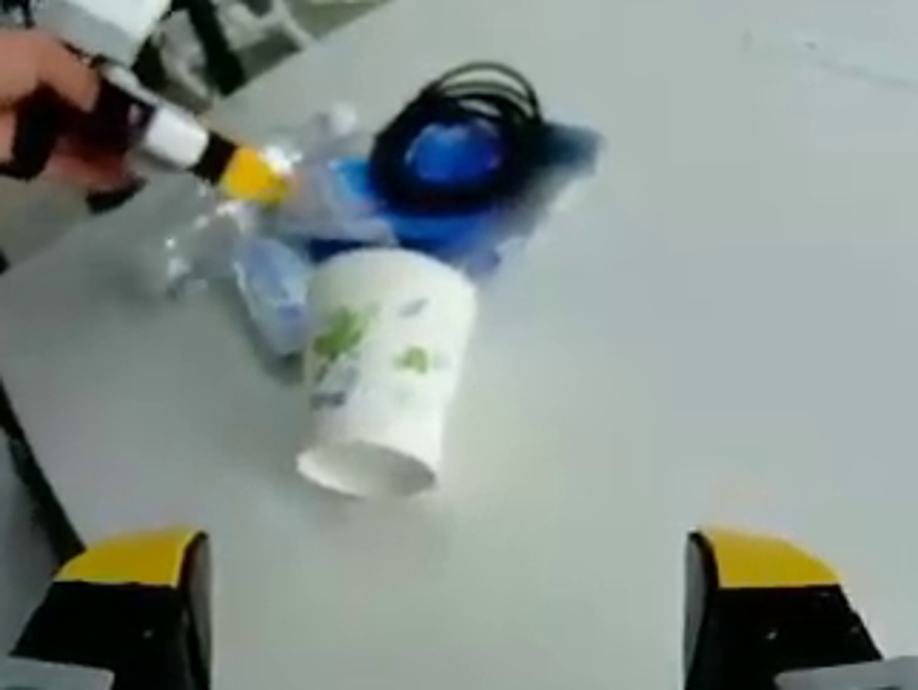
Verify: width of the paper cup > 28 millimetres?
Yep
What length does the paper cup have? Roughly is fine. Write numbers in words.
Ninety-eight millimetres
